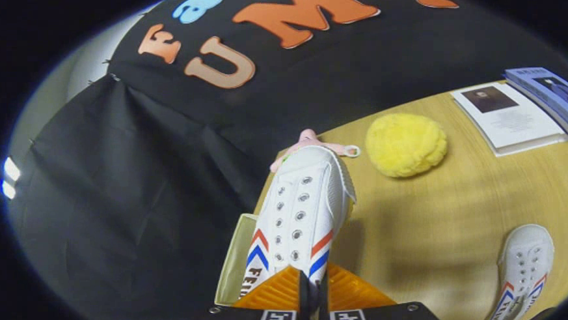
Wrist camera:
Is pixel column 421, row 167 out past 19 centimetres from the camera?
Yes.
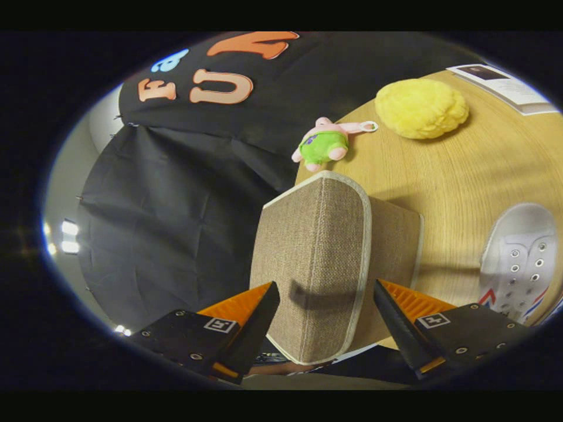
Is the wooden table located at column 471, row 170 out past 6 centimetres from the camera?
Yes.
